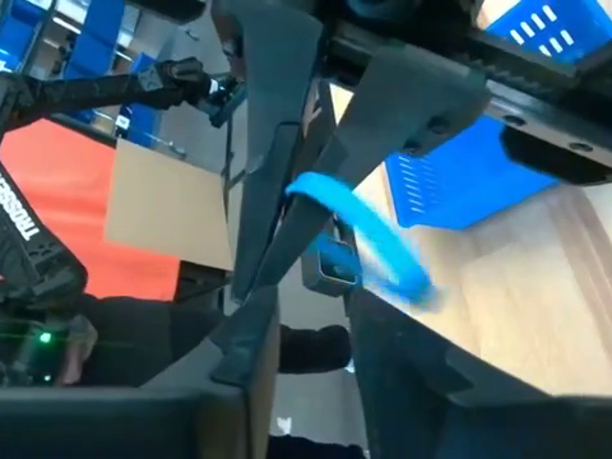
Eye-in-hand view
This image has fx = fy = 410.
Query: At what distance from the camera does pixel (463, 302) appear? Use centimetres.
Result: Pixel (463, 302) sits about 30.3 centimetres away.
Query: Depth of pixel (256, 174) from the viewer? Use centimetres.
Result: About 11.1 centimetres from the camera.
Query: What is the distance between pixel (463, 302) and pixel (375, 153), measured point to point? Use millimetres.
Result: Roughly 227 millimetres.
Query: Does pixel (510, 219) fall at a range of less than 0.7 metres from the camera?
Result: Yes
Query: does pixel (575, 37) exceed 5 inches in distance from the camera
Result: Yes
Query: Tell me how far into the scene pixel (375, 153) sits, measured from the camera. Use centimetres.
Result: The depth is 11.0 centimetres.
